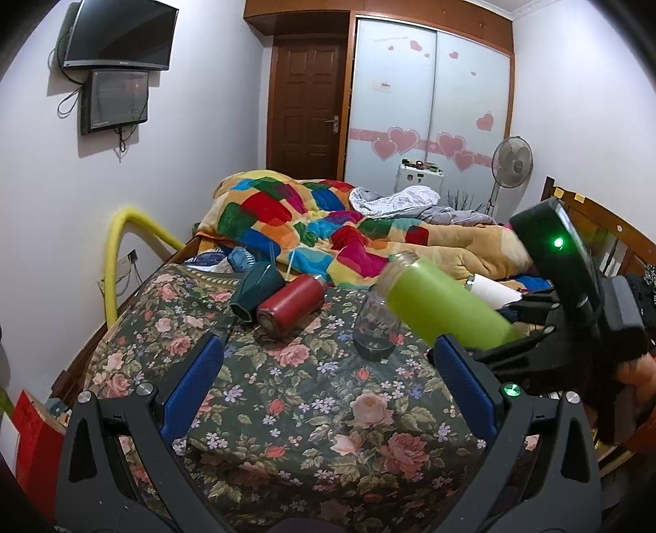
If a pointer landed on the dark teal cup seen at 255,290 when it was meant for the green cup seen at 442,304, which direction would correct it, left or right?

Right

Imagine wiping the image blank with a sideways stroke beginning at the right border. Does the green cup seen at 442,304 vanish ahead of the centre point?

Yes

